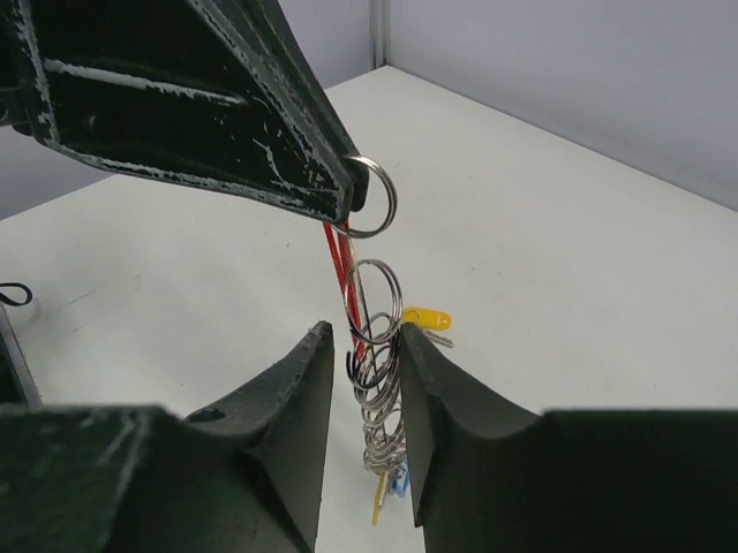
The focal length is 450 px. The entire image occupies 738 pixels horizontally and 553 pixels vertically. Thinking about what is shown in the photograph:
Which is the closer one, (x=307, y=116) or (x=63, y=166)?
(x=307, y=116)

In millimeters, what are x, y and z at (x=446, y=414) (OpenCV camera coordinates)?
(13, 23, 76)

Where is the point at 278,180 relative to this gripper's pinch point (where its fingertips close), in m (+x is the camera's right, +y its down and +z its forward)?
(-0.022, -0.043, -0.034)

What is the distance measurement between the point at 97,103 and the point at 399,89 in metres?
0.737

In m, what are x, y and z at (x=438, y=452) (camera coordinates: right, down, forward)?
(0.010, 0.026, 0.067)

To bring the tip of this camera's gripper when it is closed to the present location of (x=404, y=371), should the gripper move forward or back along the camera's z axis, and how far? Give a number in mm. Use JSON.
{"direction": "back", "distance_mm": 22}

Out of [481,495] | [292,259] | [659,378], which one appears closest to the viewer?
[481,495]

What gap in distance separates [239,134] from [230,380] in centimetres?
32.4

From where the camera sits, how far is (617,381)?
1.263 ft

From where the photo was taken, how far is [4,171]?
58.8cm

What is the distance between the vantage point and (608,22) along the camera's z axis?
22.09 inches

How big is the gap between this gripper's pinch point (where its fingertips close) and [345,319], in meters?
0.288

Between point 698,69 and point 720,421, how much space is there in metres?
0.650

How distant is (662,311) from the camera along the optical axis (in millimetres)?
435

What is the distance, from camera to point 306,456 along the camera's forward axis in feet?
0.273

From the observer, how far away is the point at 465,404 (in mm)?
82

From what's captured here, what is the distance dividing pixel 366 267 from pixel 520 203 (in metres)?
0.220

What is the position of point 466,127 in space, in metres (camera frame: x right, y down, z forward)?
(0.147, -0.235, 0.689)

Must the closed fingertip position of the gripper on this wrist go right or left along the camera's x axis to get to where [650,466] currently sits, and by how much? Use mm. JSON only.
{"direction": "right", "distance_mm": 21}

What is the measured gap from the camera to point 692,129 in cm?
54.8

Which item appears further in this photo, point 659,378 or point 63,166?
point 63,166

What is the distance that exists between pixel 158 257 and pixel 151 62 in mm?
439

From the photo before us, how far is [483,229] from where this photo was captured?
20.67 inches

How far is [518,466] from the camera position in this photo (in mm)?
42

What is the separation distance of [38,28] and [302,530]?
0.122 m

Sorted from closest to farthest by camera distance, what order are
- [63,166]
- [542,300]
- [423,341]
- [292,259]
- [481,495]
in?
[481,495] < [423,341] < [542,300] < [292,259] < [63,166]

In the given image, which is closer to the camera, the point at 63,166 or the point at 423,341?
the point at 423,341
